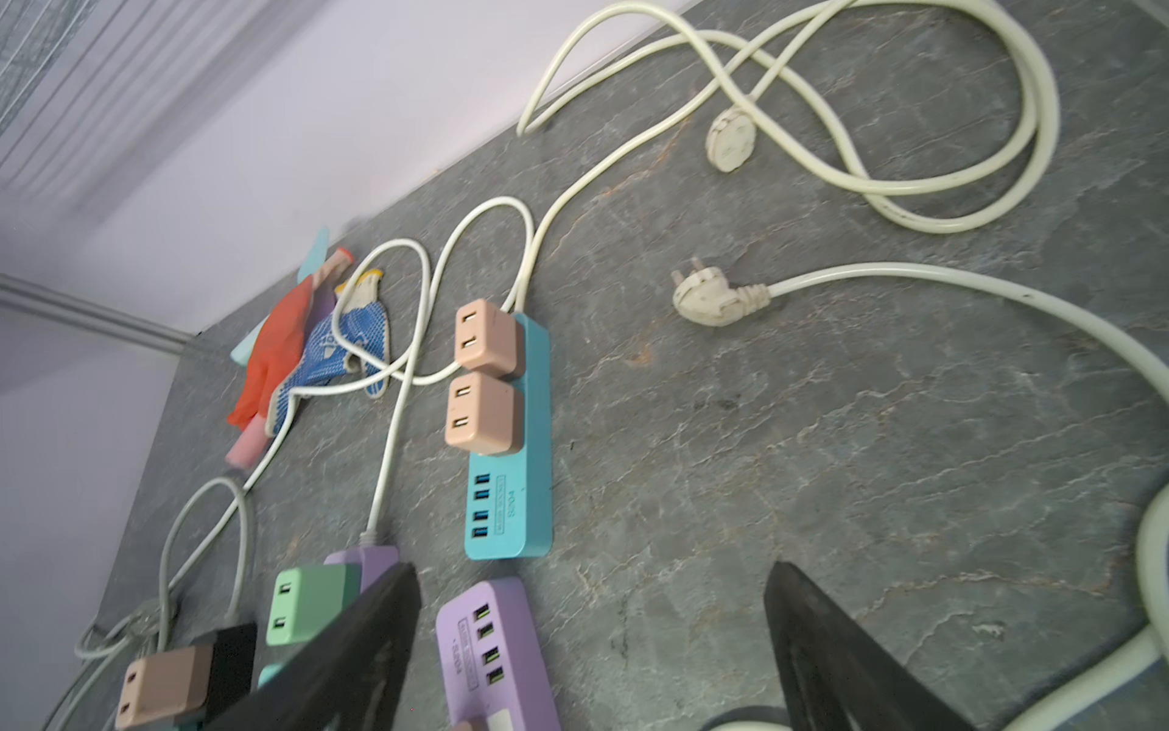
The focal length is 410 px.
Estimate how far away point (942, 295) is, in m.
0.22
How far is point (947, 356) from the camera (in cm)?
20.8
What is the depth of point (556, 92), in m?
0.44
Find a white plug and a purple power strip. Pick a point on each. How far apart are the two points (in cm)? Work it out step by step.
White plug: at (708, 303), depth ≈ 24.9 cm
Purple power strip: at (489, 646), depth ≈ 23.6 cm
Gap across the image ≈ 22.6 cm
Depth gap = 24.9 - 23.6 = 1.3 cm
Distance = sqrt(gap across the image^2 + depth gap^2) = sqrt(22.6^2 + 1.3^2) = 22.6 cm
